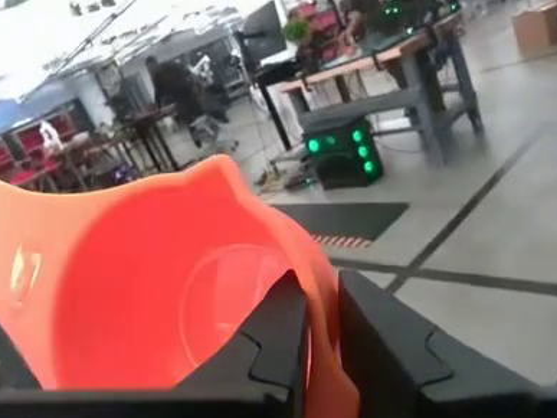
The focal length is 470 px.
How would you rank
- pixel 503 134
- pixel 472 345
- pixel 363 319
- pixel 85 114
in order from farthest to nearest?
pixel 85 114, pixel 503 134, pixel 472 345, pixel 363 319

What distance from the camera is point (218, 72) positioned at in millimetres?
5578

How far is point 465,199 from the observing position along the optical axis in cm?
261.1

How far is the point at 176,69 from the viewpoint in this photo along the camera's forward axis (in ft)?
18.05

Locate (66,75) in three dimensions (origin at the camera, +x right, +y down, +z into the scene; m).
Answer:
(-2.369, -1.490, 5.232)

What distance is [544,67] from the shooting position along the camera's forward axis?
165.31 inches

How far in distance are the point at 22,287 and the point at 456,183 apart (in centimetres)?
295.4

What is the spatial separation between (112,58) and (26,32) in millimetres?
891

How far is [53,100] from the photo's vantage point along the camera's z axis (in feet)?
17.11

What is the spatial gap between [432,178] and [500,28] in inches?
143.44

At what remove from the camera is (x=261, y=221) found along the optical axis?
10.5 centimetres

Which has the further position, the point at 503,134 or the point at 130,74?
the point at 130,74

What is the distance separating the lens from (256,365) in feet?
0.20

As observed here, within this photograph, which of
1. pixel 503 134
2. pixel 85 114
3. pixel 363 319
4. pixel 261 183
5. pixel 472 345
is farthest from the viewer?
pixel 85 114

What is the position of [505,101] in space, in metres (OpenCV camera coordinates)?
(1.874, -0.883, 3.811)

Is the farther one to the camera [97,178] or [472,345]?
[97,178]

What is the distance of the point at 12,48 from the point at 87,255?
5829mm

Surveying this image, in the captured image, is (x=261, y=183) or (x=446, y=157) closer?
(x=446, y=157)

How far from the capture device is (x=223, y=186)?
112mm

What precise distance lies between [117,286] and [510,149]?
3254mm

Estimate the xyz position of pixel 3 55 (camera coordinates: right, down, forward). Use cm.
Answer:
(-290.1, -161.7, 492.3)

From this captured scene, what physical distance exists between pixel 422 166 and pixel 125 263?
340.9 cm

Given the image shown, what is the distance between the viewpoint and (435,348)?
6.7cm
